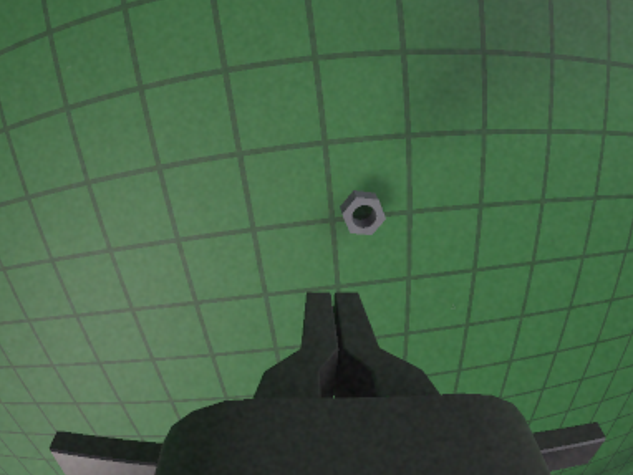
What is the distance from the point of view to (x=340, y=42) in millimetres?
149

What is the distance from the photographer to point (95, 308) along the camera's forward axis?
0.19 m

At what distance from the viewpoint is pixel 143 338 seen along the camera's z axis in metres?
0.20

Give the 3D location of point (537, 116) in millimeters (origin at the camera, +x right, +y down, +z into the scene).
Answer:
(98, -55, 166)

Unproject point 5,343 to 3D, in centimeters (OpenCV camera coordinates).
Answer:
(-18.6, 6.0, 20.0)

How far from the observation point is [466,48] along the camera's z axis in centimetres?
15.2

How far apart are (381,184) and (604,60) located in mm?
125

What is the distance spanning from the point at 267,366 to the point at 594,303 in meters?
0.20

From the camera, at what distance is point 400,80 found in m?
0.16

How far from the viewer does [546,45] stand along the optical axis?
15.2cm

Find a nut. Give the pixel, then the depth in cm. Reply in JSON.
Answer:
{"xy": [368, 222], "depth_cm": 17.8}

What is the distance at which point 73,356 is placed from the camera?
20.7 cm

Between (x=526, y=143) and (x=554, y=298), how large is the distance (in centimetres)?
9.4

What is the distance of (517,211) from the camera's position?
0.19m
